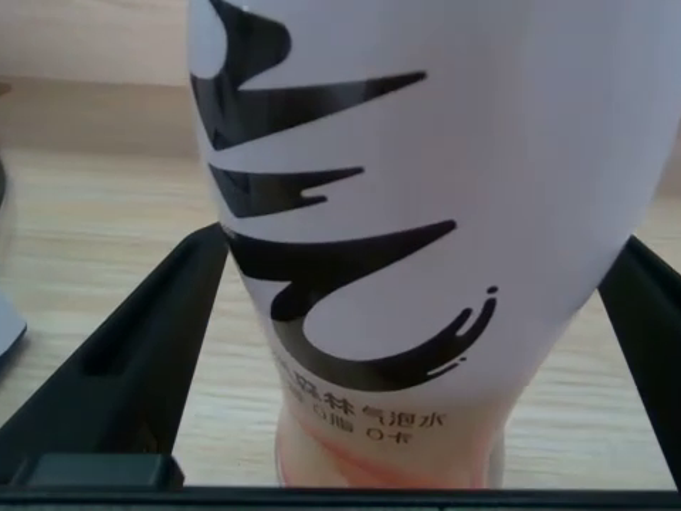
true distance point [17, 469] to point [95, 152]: 37.2cm
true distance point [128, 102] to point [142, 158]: 10.9cm
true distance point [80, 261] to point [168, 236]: 5.1cm
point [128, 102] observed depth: 44.9cm
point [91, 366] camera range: 8.2cm
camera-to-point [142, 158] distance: 37.6cm
